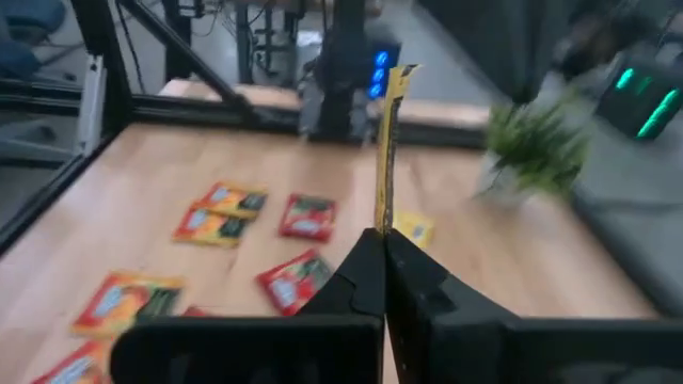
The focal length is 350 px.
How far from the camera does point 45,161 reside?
174.7cm

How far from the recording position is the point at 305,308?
6.3cm

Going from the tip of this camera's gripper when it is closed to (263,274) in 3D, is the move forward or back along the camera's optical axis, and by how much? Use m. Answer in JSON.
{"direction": "forward", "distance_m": 0.263}

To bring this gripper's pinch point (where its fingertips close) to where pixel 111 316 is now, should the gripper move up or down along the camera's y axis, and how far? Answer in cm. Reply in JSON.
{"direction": "down", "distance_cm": 9.8}

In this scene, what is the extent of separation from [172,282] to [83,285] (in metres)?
0.083

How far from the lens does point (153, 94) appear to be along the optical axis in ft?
2.074

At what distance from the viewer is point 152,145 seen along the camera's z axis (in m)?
0.540

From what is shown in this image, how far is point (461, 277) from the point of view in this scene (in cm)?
40.7

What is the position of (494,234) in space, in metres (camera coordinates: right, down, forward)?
(0.213, 0.061, 0.474)

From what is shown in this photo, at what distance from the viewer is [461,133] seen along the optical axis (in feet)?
2.169

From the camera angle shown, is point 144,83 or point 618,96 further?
point 618,96

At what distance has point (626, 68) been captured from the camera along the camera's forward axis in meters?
2.848

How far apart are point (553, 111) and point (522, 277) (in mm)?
221

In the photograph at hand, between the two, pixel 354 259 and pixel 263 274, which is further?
pixel 263 274

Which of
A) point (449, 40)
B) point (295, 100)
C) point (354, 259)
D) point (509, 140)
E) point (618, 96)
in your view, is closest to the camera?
point (354, 259)

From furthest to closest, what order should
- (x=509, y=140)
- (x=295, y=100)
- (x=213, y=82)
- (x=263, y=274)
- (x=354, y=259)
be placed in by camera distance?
(x=295, y=100)
(x=213, y=82)
(x=509, y=140)
(x=263, y=274)
(x=354, y=259)

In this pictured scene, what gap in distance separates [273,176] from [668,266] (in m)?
2.069

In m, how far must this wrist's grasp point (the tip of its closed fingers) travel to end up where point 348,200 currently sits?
0.386

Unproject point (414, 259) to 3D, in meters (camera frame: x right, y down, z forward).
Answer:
(0.018, 0.017, 0.084)

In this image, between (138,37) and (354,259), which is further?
(138,37)

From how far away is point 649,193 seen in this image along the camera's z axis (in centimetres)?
215.3

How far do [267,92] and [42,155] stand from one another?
5.527ft

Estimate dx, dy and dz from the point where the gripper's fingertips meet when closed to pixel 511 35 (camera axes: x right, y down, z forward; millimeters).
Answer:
(63, -85, 38)

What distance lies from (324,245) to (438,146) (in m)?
0.335

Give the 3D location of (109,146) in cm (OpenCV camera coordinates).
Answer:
(-35.2, -6.6, 52.5)

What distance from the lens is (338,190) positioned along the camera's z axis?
507 mm

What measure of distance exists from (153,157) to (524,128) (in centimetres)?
52.7
